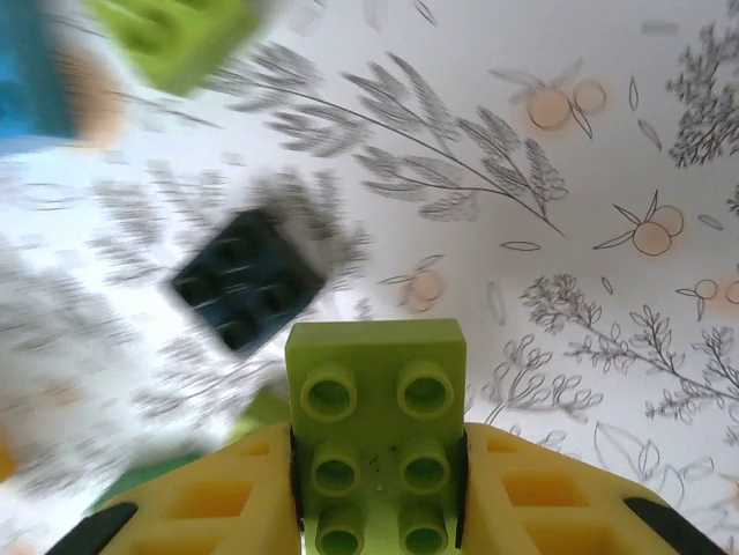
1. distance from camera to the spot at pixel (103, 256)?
14.4 cm.
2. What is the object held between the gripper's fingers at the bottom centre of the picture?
It is a green toy building brick with hollow round studs.
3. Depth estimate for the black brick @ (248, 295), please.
12.1 cm.
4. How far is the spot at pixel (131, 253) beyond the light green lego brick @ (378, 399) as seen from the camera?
6.3 cm.
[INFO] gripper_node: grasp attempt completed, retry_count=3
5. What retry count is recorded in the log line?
The recorded retry count is 3.
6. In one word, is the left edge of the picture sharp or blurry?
Blurry
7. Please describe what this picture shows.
A gripper with yellow fingers holds a toy building brick above a white surface printed with plant designs, with several other bricks lying nearby.
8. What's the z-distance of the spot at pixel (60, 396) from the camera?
15.7 cm.
